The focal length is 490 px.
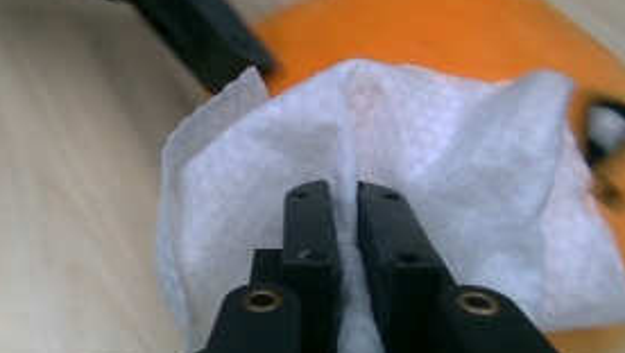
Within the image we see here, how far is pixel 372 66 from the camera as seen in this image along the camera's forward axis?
119 millimetres

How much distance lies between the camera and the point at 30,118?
0.20m

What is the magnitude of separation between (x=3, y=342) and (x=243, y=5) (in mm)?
197

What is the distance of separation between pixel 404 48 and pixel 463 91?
0.02 metres

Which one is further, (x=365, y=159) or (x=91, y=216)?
(x=91, y=216)

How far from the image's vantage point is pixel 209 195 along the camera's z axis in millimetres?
114

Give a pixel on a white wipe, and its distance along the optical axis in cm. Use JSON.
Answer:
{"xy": [447, 175], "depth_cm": 11.5}

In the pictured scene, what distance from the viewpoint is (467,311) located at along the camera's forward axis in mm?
67

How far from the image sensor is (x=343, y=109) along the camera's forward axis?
4.41 inches

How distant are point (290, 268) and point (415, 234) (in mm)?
23

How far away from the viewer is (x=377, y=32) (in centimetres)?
13.4

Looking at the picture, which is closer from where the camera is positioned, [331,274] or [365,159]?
[331,274]

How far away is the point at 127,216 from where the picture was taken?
7.19 inches

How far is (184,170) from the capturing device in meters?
0.12

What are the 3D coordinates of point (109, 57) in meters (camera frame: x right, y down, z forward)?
(-0.096, -0.056, 0.230)

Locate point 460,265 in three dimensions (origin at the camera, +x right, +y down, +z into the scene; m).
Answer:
(0.032, 0.019, 0.106)

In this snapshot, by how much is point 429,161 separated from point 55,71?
180mm

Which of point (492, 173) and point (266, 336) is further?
point (492, 173)
